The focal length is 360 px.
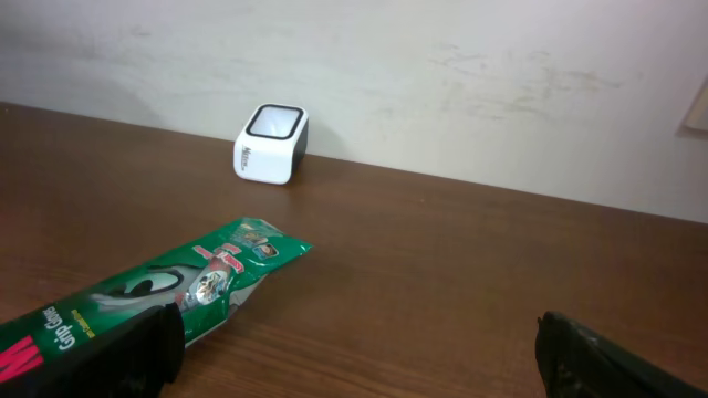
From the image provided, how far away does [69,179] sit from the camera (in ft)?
1.66

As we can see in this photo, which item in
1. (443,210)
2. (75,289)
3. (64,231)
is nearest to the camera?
(75,289)

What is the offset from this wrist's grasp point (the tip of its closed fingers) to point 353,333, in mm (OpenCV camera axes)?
(2, 84, 220)

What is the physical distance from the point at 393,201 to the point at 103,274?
1.194 ft

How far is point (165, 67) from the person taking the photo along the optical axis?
0.66 metres

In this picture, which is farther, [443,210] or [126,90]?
[126,90]

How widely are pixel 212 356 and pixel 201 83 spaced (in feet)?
1.73

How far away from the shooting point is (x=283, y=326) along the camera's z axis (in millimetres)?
314

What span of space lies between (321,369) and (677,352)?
12.95 inches

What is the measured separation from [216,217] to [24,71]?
632 millimetres

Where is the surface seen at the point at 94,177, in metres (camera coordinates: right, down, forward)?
(-0.372, -0.029, 0.516)

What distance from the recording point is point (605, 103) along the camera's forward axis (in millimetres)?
514

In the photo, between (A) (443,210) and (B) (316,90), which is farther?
(B) (316,90)

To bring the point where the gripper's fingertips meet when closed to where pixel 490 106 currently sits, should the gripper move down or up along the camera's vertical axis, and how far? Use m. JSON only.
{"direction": "up", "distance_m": 0.175}

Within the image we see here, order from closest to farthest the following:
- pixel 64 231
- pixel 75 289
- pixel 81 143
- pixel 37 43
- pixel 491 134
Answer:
1. pixel 75 289
2. pixel 64 231
3. pixel 491 134
4. pixel 81 143
5. pixel 37 43

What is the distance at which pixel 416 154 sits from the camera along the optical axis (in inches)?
24.37

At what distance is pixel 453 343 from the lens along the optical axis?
1.033 ft

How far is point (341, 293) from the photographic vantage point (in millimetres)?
357

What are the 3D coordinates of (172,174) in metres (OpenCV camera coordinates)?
(-0.275, -0.036, 0.549)

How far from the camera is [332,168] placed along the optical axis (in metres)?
0.62

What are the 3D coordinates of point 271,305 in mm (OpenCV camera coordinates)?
(-74, 101, 333)

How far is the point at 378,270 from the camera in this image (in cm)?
39.4

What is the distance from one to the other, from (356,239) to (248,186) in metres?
0.20

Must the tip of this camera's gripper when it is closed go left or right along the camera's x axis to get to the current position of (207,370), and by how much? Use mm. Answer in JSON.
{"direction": "left", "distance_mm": 108}

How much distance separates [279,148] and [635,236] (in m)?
0.53

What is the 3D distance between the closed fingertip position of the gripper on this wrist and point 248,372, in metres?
0.22

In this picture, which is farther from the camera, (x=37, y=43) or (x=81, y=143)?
(x=37, y=43)
